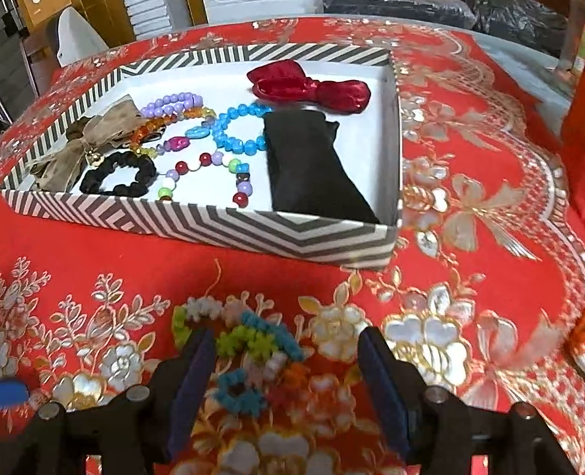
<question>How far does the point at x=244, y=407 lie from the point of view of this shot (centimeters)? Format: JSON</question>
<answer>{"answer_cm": 11.7}</answer>
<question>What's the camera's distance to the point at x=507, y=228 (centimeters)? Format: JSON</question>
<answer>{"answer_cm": 16.6}</answer>
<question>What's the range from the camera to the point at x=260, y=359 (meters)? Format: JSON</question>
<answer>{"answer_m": 0.127}</answer>
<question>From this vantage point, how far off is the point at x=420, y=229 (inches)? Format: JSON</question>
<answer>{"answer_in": 6.8}</answer>
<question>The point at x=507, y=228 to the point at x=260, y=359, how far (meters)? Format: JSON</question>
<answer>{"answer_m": 0.164}</answer>
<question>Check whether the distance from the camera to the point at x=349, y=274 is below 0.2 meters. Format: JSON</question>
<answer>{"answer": true}</answer>
